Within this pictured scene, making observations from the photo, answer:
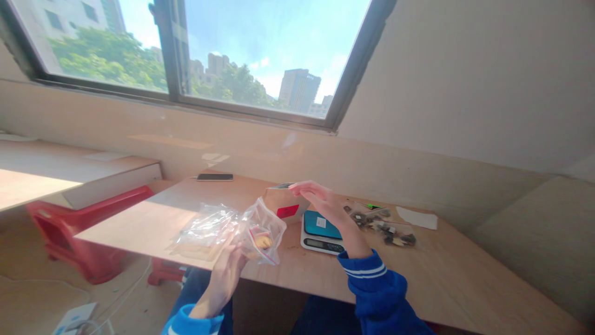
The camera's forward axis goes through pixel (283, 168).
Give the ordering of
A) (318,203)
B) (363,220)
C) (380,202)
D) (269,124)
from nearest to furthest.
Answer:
1. (318,203)
2. (363,220)
3. (269,124)
4. (380,202)

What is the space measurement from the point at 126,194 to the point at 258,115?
0.783 m

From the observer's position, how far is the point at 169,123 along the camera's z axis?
4.719ft

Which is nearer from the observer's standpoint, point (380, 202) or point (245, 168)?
point (380, 202)

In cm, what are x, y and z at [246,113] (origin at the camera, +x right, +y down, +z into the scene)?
(-15.9, -31.3, 63.4)

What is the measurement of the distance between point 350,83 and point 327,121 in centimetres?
18.3

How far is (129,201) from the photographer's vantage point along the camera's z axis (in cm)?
67.0

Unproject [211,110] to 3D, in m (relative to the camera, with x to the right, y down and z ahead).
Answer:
(-0.319, -0.340, 0.650)

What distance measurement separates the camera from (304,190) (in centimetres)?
28.9

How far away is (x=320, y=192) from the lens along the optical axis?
0.926 feet

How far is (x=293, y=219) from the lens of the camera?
0.529 metres

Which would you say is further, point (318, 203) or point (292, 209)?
point (292, 209)

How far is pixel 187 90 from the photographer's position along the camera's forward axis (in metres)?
0.689

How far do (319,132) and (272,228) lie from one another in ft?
1.719

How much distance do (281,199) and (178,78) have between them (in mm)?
795

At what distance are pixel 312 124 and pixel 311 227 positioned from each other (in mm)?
529

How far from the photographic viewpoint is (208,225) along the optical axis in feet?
1.419

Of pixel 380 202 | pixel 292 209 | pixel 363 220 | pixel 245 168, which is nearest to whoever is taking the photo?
pixel 292 209

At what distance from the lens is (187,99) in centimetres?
65.0

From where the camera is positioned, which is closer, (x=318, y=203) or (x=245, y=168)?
(x=318, y=203)

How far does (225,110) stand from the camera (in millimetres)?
638

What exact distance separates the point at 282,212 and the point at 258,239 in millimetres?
159

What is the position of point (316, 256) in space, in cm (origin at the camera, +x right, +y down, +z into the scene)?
(9.0, 32.1, 40.8)
